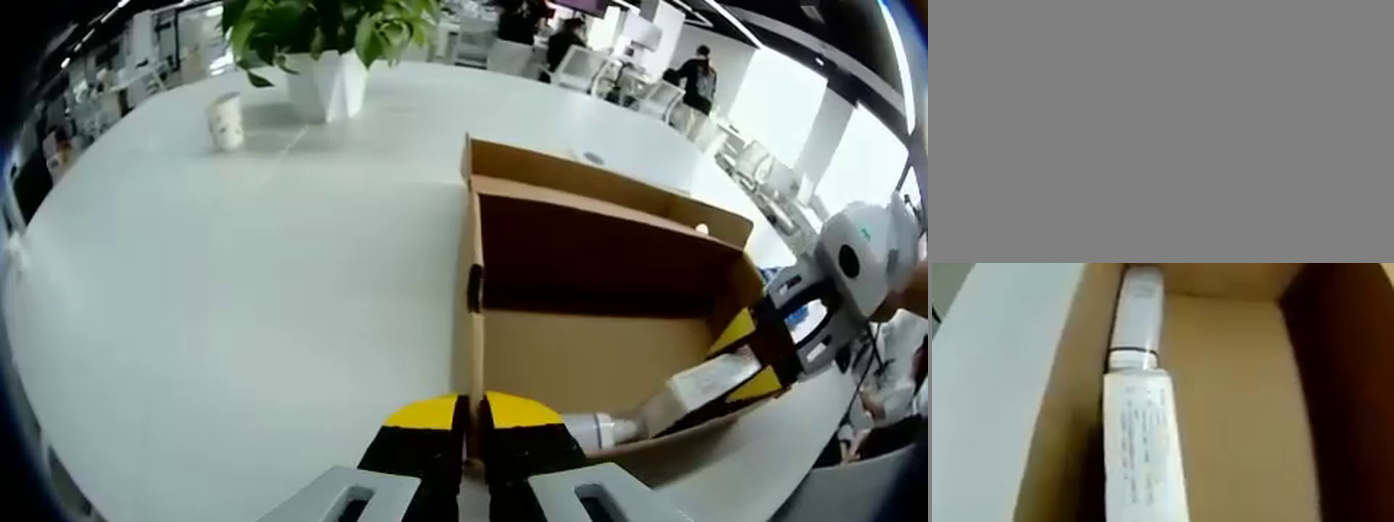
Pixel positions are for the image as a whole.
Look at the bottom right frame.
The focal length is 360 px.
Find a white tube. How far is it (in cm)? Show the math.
Location: (1146, 514)
Endpoints: (1105, 482), (1183, 479)
Span in the image = √((1183 - 1105)² + (482 - 479)²) = 78 px
Physical span ≈ 2.5 cm
Depth = focal length × physical span / span in the image = 360 × 2.5 / 78 = 11.5 cm
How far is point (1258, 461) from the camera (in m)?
0.188
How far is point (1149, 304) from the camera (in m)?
0.222
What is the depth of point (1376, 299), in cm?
16.9
